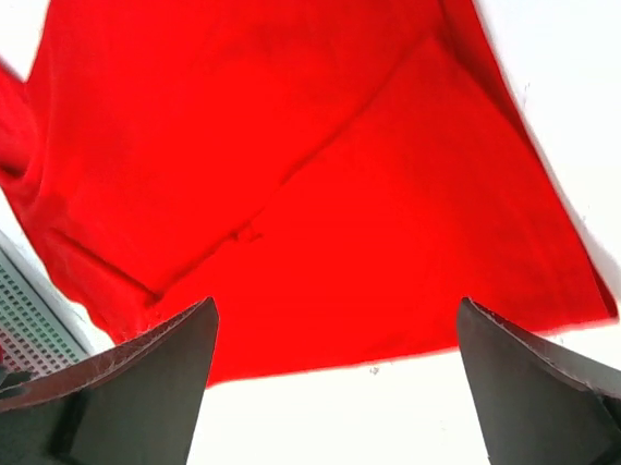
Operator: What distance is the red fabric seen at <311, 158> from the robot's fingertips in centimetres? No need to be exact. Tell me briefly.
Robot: 13 cm in a straight line.
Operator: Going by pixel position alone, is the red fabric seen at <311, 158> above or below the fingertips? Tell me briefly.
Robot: The red fabric seen at <311, 158> appears above the fingertips in the image.
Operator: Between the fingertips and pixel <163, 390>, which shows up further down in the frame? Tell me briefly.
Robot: Pixel <163, 390> is further down in the frame.
